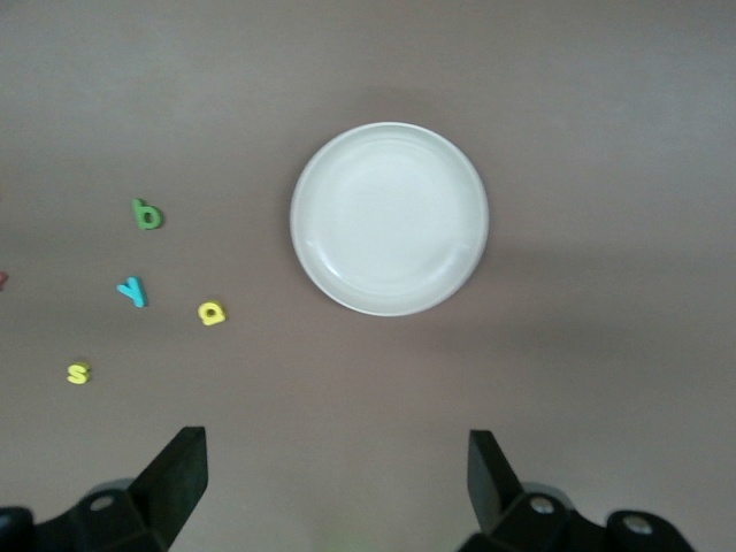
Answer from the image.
Which one is closer to the lens, pixel x=516, y=76 or pixel x=24, y=404, in this image? Answer in JSON.
=> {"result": "pixel x=516, y=76"}
How far away from the viewer does the beige plate at x=390, y=217 sit, in cm? Answer in JSON.
=> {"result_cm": 47.2}
What's the straight distance from pixel x=127, y=320 over to the beige plate at x=390, y=217, in cm? Answer in JSON.
=> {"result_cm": 32.4}
How far from the camera would you say pixel x=257, y=345 is, in cm? Answer in JSON.
=> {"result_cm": 51.7}
Need to know if pixel x=381, y=143 is further from the camera than pixel x=158, y=406. Answer in JSON.
=> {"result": false}
